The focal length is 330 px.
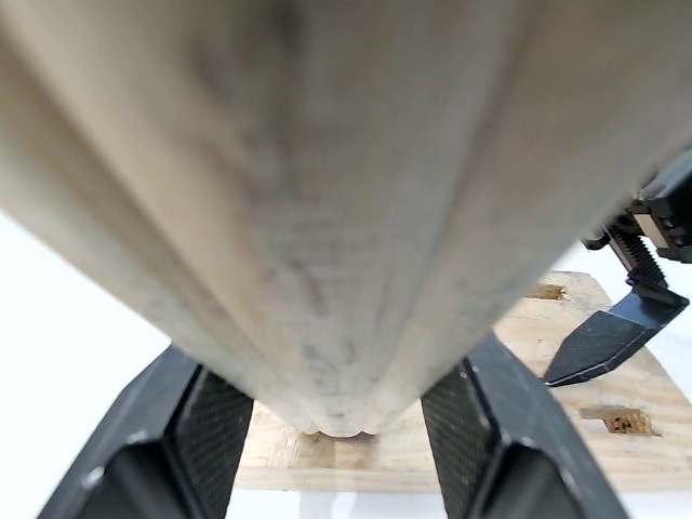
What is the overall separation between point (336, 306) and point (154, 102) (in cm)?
3.2

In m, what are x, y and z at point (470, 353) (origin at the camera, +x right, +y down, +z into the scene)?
(0.025, 0.015, 0.064)

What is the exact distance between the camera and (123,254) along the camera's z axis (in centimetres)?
4.2

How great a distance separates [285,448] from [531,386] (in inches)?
4.02

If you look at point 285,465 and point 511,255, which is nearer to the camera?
point 511,255

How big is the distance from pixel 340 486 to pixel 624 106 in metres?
0.140

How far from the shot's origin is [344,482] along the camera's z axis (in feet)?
0.418

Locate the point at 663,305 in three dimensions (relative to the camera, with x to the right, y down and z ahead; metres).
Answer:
(0.165, 0.015, 0.170)

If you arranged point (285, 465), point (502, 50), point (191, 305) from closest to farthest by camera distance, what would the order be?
point (502, 50), point (191, 305), point (285, 465)

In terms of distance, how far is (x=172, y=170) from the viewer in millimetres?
34

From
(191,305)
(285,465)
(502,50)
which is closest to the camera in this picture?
(502,50)

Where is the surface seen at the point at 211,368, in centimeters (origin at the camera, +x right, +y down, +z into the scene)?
(-2.7, 1.8, 6.5)

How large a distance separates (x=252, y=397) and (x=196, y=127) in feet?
0.213

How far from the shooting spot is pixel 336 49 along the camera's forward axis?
0.025 metres

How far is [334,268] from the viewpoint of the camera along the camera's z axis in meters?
0.043

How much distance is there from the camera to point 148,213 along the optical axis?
3.8 cm

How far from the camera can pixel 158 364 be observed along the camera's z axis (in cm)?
6.3

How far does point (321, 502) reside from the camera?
126 millimetres

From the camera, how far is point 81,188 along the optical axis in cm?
3.6

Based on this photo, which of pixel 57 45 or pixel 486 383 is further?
pixel 486 383

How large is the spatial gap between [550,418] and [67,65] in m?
0.078

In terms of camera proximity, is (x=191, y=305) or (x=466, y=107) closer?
(x=466, y=107)
